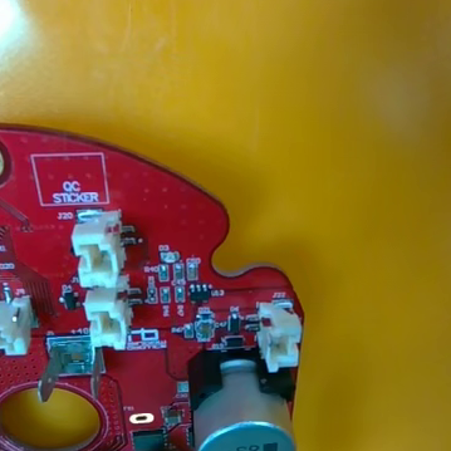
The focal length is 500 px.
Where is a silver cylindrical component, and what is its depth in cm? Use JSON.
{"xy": [239, 434], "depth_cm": 7.4}
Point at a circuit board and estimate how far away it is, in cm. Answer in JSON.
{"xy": [6, 219], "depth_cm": 7.0}
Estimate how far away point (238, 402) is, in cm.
7.6
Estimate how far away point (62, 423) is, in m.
0.095
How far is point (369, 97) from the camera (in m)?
0.081
